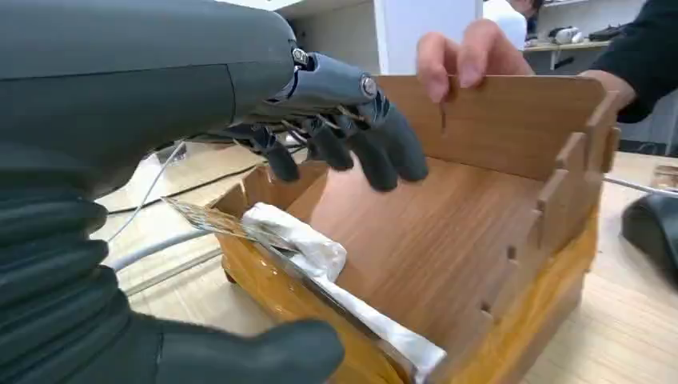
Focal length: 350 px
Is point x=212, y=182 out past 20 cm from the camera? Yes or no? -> Yes.
